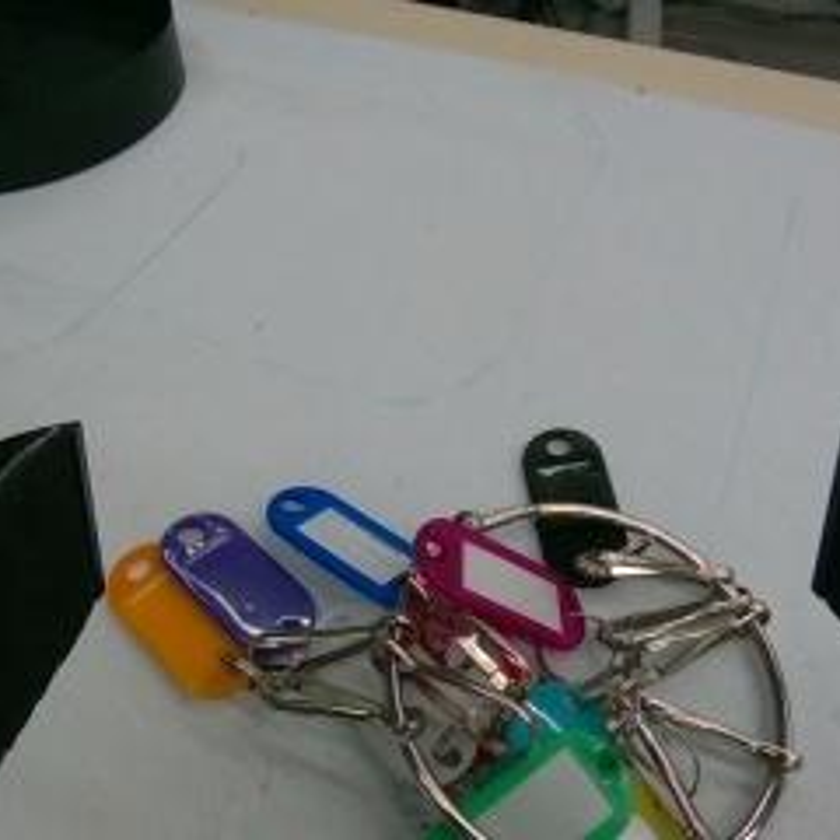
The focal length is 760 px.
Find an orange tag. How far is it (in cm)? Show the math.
Position in the image: (155, 603)
Edge pixels: (150, 649), (201, 607)
Size in pixels = sqrt((201 - 150)^2 + (649 - 607)^2) = 66 px
True size ≈ 1.5 cm
Distance = focal length * true size / size in pixels = 760 * 1.5 / 66 = 17.3 cm
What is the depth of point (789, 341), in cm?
23.5
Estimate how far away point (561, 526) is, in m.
0.194
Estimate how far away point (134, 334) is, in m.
0.249
